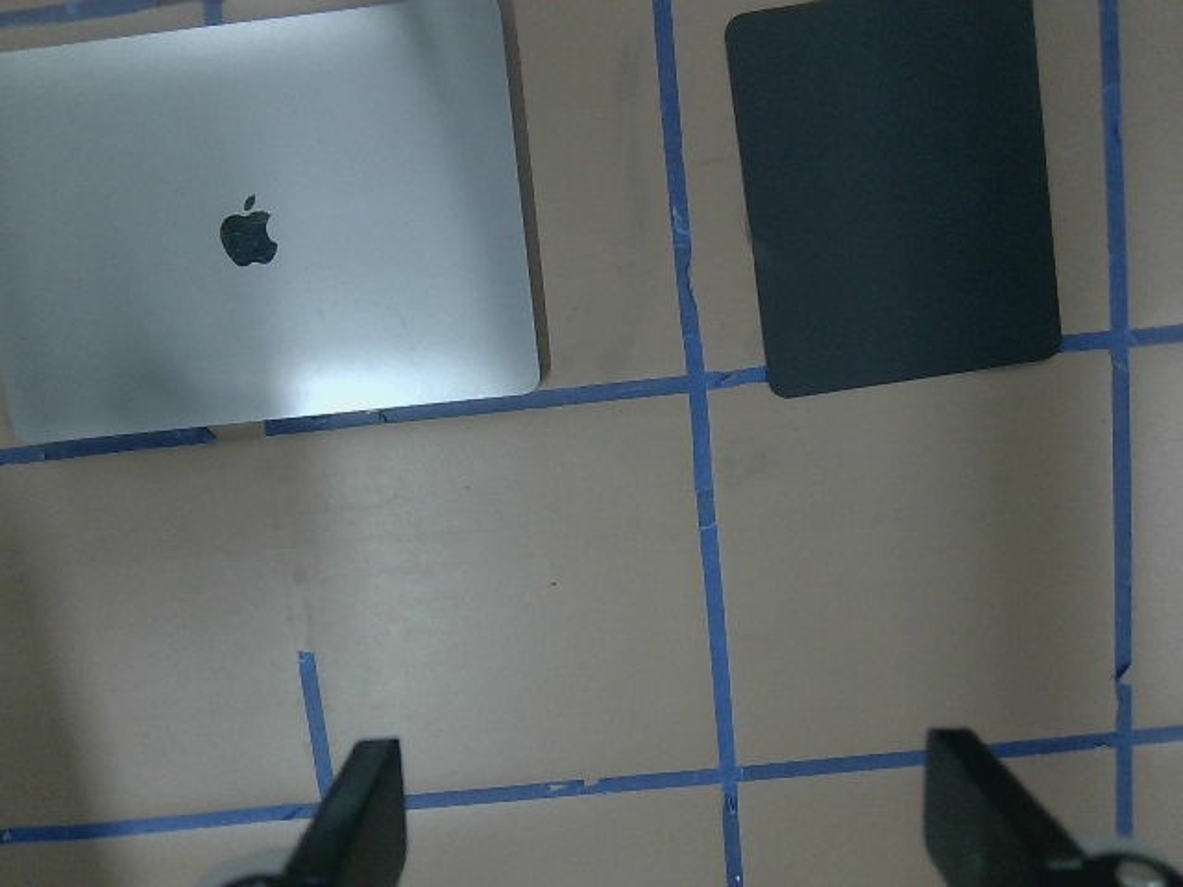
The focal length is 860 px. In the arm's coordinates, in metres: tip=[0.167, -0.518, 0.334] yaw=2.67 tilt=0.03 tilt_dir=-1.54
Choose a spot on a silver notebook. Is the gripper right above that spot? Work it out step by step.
Silver notebook: at (261, 217)
Going straight down, the gripper lands at: (631, 504)
Gap right in the picture ~ -0.196 m
Gap up in the picture ~ 0.164 m
Picture right, in the arm's axes = (cos(yaw), sin(yaw)) = (cos(2.67), sin(2.67)) = (-0.891, 0.454)
Picture up, in the arm's axes = (-sin(yaw), cos(yaw)) = (-0.454, -0.891)
Move = gap right * picture right + gap up * picture up = -0.196 * (-0.891, 0.454) + 0.164 * (-0.454, -0.891) = (0.100, -0.235) m
Target = tip + move = (0.167, -0.518) + (0.100, -0.235) = (0.267, -0.753) m
Distance to move = sqrt(0.100**2 + (-0.235)**2) = 0.255 m
Lined up (within 0.02 m)? 0.255 >= 0.02, so no
